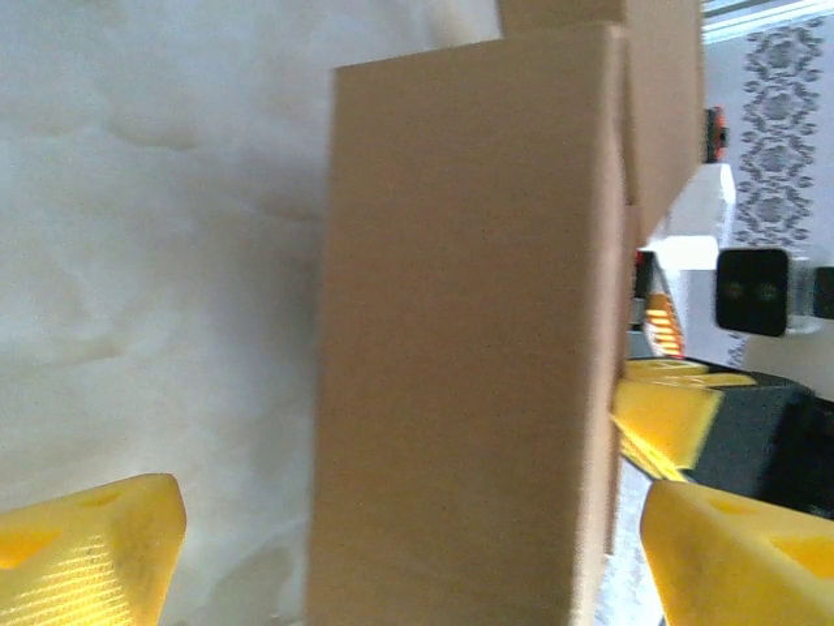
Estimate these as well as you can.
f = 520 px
- Can you tell me the distance from the gripper's fingers to the cardboard at column 665, row 71?
1. 0.025m
2. 0.238m
3. 0.112m
4. 0.053m
- 2. 0.238m
